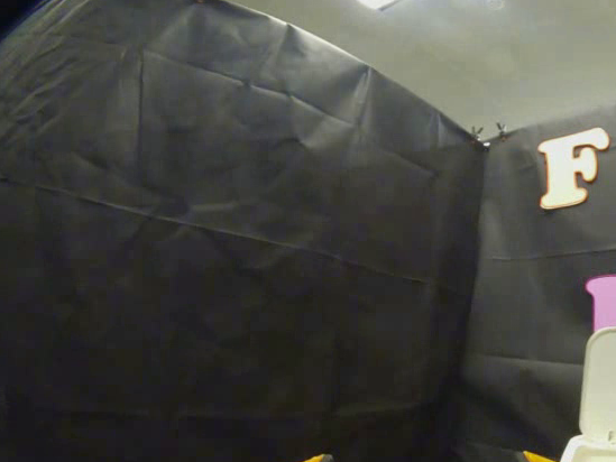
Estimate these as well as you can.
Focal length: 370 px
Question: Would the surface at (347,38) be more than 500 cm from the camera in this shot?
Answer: No

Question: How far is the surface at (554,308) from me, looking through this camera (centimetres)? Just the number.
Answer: 78.9

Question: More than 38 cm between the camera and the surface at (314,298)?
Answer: Yes

